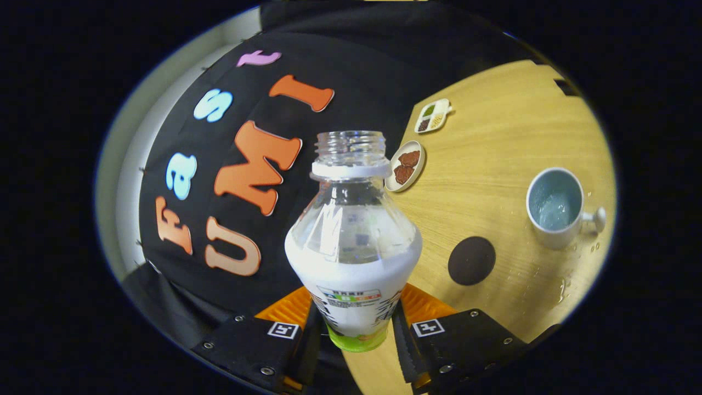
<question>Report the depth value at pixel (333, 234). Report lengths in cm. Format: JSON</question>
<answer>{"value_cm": 6.8}</answer>
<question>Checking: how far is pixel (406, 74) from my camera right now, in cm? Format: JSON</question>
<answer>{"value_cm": 69.1}</answer>
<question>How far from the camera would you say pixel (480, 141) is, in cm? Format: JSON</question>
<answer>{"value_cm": 32.9}</answer>
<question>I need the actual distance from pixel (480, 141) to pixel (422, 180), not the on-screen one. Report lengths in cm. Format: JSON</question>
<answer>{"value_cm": 21.8}</answer>
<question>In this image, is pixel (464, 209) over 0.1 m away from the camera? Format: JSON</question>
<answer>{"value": true}</answer>
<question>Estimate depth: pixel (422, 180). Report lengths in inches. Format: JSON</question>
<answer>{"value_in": 19.5}</answer>
